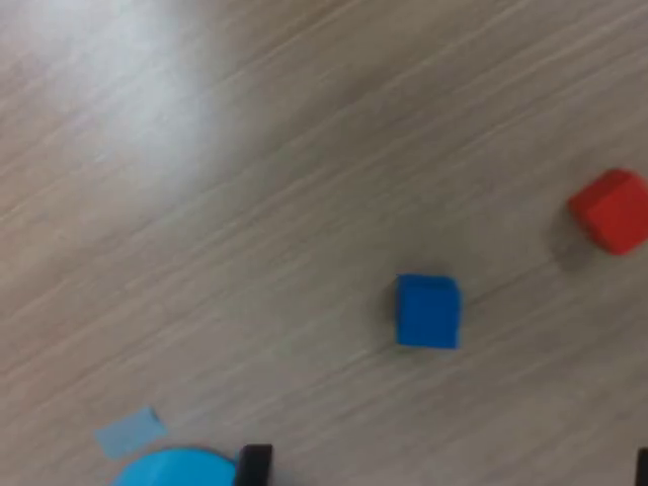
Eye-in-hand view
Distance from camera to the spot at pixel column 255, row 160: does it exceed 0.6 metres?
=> no
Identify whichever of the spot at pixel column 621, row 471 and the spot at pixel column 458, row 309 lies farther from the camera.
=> spot at pixel column 621, row 471
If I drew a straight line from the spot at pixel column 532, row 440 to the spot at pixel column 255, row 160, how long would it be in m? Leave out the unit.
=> 0.186
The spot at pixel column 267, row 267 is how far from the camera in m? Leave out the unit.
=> 0.288
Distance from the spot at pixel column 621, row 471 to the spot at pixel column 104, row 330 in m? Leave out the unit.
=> 0.256
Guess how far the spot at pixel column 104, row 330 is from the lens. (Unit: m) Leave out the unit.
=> 0.297
